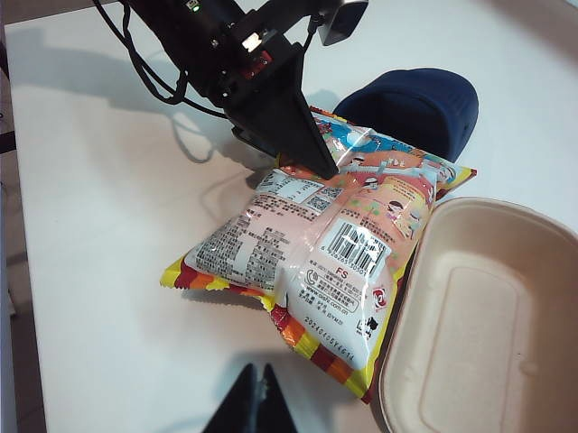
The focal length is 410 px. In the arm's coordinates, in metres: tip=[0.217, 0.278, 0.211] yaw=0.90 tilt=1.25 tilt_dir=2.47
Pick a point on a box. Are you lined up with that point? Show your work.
Box: at (479, 316)
Spot straight below the gripper: below the image
Offset right in the image ≈ 0.136 m
Offset up in the image ≈ 0.102 m
Image right, in the arm's axes = (cos(yaw), sin(yaw)) = (cos(0.90), sin(0.90)) = (0.622, 0.783)
Image up, in the arm's axes = (-sin(yaw), cos(yaw)) = (-0.783, 0.622)
Move = offset right × image right + offset up × image up = 0.136 × (0.622, 0.783) + 0.102 × (-0.783, 0.622) = (0.005, 0.170) m
New position = tip + move = (0.217, 0.278) + (0.005, 0.170) = (0.222, 0.448) m
Distance to move = √(0.005² + 0.170²) = 0.170 m
Lined up (within 0.02 m)? 0.170 ≥ 0.02, so no
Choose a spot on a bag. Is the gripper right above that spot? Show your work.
Bag: at (334, 244)
Spot straight below the gripper: below the image
Offset right in the image ≈ 0.029 m
Offset up in the image ≈ 0.099 m
Image right, in the arm's axes = (cos(yaw), sin(yaw)) = (cos(0.90), sin(0.90)) = (0.622, 0.783)
Image up, in the arm's axes = (-sin(yaw), cos(yaw)) = (-0.783, 0.622)
Move = offset right × image right + offset up × image up = 0.029 × (0.622, 0.783) + 0.099 × (-0.783, 0.622) = (-0.059, 0.084) m
New position = tip + move = (0.217, 0.278) + (-0.059, 0.084) = (0.158, 0.362) m
Distance to move = √((-0.059)² + 0.084²) = 0.103 m
Lined up (within 0.02 m)? 0.103 ≥ 0.02, so no
